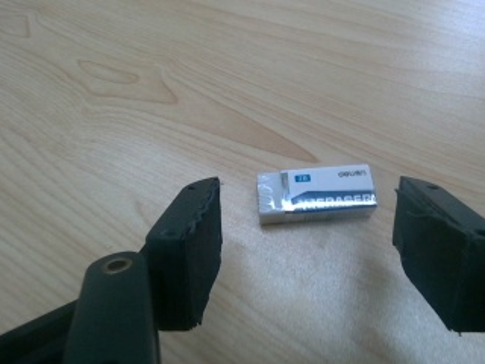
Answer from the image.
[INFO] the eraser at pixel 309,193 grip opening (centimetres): 1.9
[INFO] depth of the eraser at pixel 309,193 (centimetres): 12.0
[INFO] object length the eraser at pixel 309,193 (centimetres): 4.2
